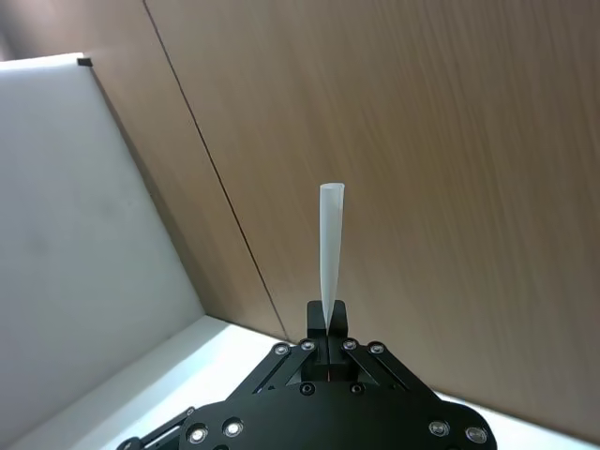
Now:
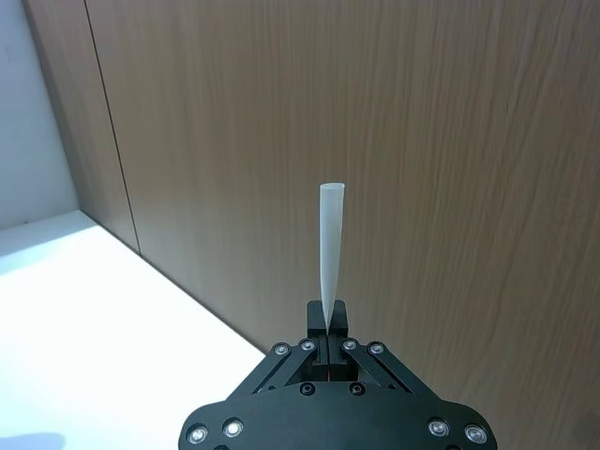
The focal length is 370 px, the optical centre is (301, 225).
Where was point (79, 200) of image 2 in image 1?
[203, 306]
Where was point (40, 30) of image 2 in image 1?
[147, 162]
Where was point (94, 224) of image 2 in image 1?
[226, 324]
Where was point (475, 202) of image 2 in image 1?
out of view
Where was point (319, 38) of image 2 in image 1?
[515, 28]
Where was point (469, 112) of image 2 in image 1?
out of view
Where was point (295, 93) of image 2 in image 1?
[489, 98]
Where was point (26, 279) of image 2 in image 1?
[191, 396]
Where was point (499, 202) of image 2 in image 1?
out of view
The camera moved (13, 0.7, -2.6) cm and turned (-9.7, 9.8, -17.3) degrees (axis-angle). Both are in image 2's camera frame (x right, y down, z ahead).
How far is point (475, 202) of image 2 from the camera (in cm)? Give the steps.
Same point in image 1: out of view, so can't triangulate
Depth by eye ≈ 23.3 cm
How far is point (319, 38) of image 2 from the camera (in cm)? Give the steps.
Same point in image 1: (515, 28)
Lens distortion: small
With the camera's turn undone = (515, 28) rotated by (9.7, -9.8, 17.3) degrees = (509, 31)
Shift in x = 509 - 319 = 190 px
Pixels from centre = 509 - 301 = 208 px
Depth = (focal length × move right - pixels from centre × move ahead) / shift = (370 × 13 - 208 × (-2.6)) / 190 = (4810 - (-540.8)) / 190 = 5350.8 / 190 = 28.2 cm
